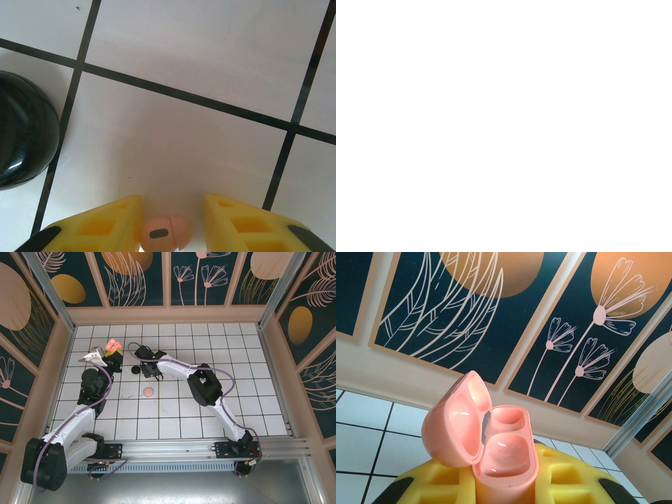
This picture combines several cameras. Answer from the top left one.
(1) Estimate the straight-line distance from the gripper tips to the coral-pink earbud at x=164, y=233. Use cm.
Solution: 1.3 cm
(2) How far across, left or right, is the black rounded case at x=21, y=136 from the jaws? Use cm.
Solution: Left: 5.9 cm
